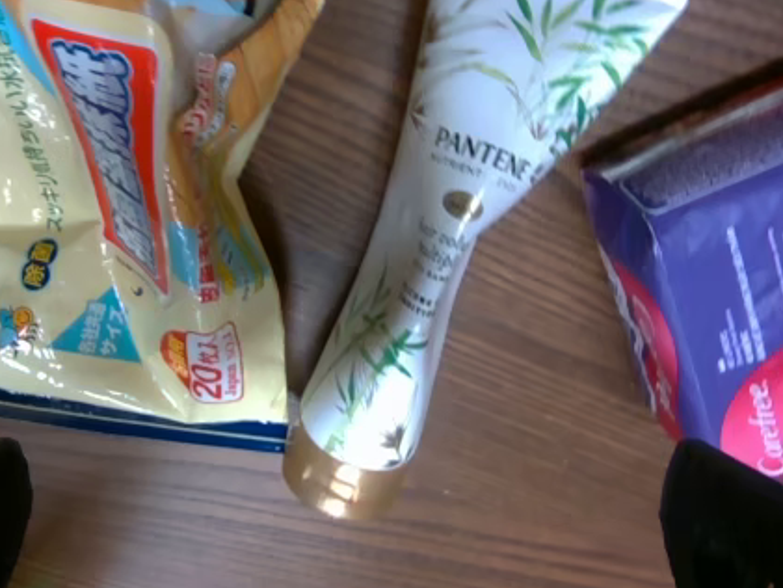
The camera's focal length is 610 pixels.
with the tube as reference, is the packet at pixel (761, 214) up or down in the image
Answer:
down
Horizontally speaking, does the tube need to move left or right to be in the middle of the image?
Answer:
left
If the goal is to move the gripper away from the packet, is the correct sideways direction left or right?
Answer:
left
